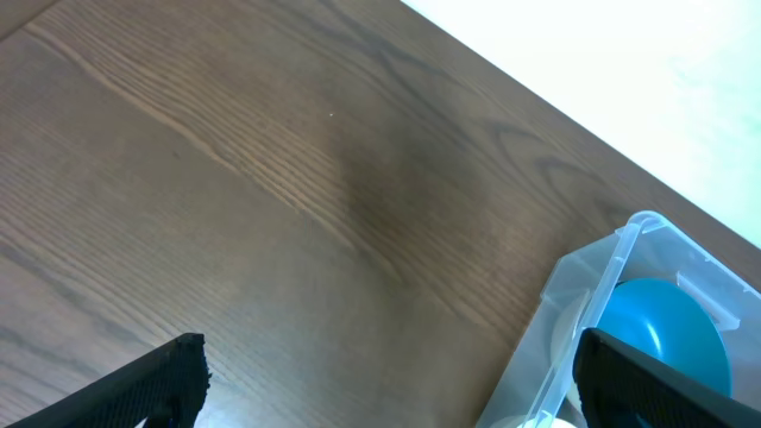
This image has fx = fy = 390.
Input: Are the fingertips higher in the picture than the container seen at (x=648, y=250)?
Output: No.
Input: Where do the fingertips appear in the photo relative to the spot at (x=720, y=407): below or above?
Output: Above.
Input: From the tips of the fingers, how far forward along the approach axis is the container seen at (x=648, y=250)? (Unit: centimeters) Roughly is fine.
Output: Roughly 28 cm.
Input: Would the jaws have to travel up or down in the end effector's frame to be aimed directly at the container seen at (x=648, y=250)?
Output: Down.
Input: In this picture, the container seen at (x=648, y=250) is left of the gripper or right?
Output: right
